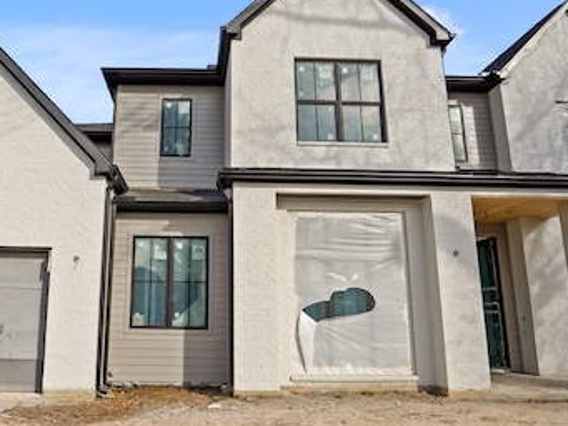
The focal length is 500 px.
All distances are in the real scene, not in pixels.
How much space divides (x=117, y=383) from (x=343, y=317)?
4.61 metres

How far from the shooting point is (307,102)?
10892 millimetres

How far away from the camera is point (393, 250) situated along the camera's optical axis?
33.7ft

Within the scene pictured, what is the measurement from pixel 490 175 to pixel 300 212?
3.73 meters

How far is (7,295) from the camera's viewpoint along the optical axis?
8421 mm

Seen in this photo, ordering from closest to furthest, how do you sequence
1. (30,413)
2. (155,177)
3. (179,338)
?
(30,413)
(179,338)
(155,177)

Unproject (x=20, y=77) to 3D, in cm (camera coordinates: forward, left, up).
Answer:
(898, 511, 265)

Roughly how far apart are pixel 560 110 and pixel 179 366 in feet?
37.4

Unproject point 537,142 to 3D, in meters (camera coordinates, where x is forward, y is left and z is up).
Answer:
(13.44, -6.13, 1.77)

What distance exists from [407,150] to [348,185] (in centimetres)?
178

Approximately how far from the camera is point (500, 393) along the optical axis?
380 inches

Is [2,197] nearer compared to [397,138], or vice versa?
[2,197]

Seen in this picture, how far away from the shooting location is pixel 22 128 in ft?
29.2

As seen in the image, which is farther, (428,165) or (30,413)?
(428,165)

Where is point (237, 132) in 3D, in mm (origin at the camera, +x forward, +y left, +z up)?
(10280, 999, 1680)

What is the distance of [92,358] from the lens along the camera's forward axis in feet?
27.2

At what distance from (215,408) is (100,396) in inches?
85.8

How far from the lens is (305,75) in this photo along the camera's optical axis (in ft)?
36.3

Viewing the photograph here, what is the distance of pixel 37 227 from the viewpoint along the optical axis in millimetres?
8581

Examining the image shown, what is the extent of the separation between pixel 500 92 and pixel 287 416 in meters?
10.2

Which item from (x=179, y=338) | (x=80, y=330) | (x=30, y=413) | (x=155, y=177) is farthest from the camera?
(x=155, y=177)

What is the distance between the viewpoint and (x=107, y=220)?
29.4 feet
